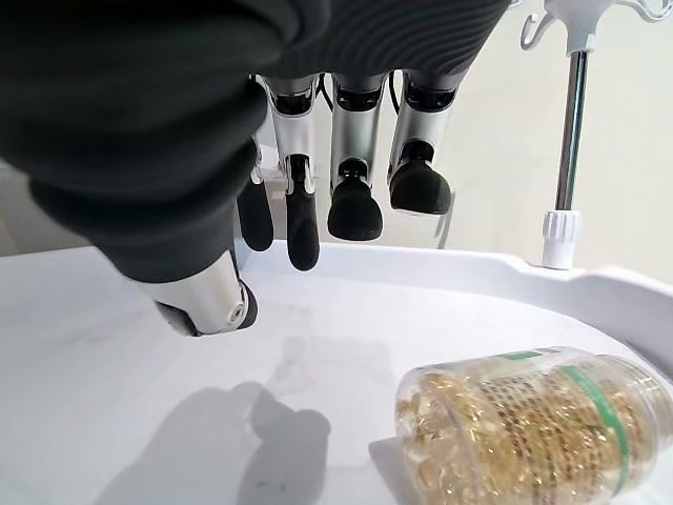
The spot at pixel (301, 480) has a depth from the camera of 144 mm.
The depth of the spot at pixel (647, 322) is 231 mm.
